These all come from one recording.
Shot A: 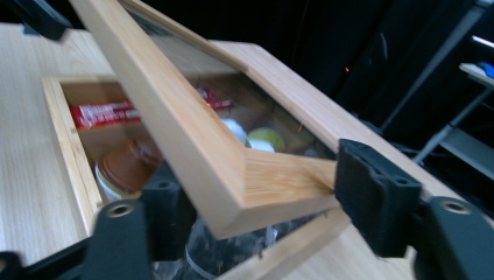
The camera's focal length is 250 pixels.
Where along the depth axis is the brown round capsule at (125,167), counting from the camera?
0.181 m
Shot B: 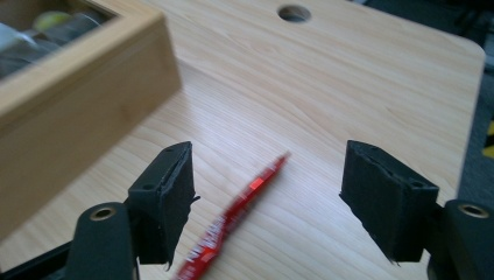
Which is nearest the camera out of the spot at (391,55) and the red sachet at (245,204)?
The red sachet at (245,204)
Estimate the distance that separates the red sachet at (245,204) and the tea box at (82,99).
0.146 m
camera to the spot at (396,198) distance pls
0.069 m
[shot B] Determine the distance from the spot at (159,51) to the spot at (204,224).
0.156 m
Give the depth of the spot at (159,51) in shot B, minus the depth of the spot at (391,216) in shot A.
0.159 m
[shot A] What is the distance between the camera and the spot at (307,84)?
0.614 m
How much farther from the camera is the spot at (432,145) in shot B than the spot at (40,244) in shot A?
0.062 m
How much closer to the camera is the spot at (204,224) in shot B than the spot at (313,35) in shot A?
1.401 m
